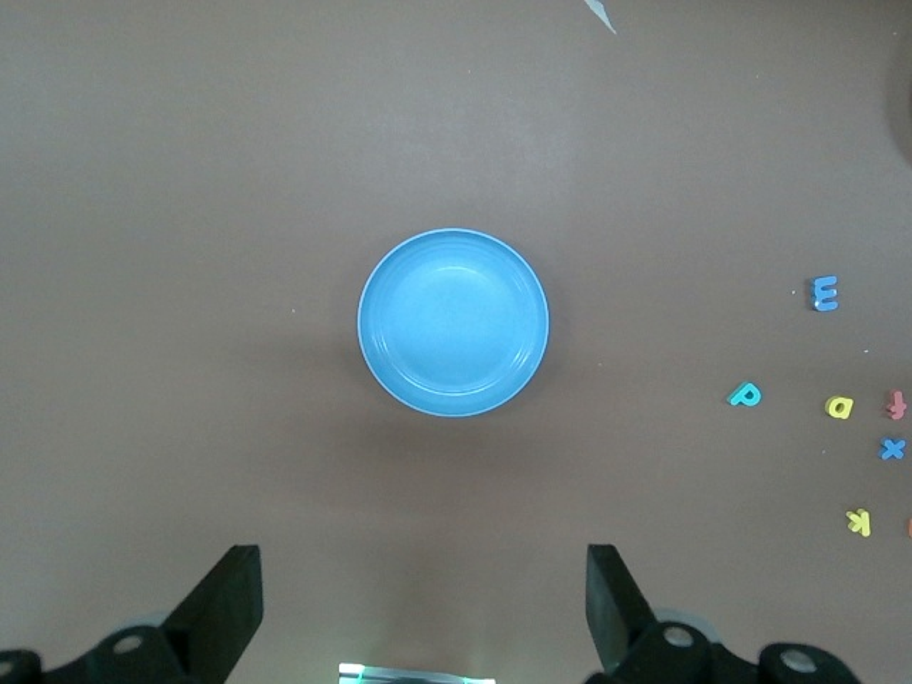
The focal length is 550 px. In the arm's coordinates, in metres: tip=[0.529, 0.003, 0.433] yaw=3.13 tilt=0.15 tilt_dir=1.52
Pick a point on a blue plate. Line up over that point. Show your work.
Blue plate: at (453, 307)
Spot straight below the gripper: (452, 310)
Gap right in the image ≈ 0.001 m
Gap up in the image ≈ 0.004 m
Image right, in the arm's axes = (cos(yaw), sin(yaw)) = (cos(3.13), sin(3.13)) = (-1.000, 0.012)
Image up, in the arm's axes = (-sin(yaw), cos(yaw)) = (-0.012, -1.000)
Move = gap right · image right + gap up · image up = 0.001 · (-1.000, 0.012) + 0.004 · (-0.012, -1.000) = (-0.001, -0.004) m
New position = tip + move = (0.529, 0.003) + (-0.001, -0.004) = (0.528, -0.001) m
Length of the move = √((-0.001)² + (-0.004)²) = 0.004 m
Lined up to begin with (within 0.02 m)? 0.004 < 0.02, so yes
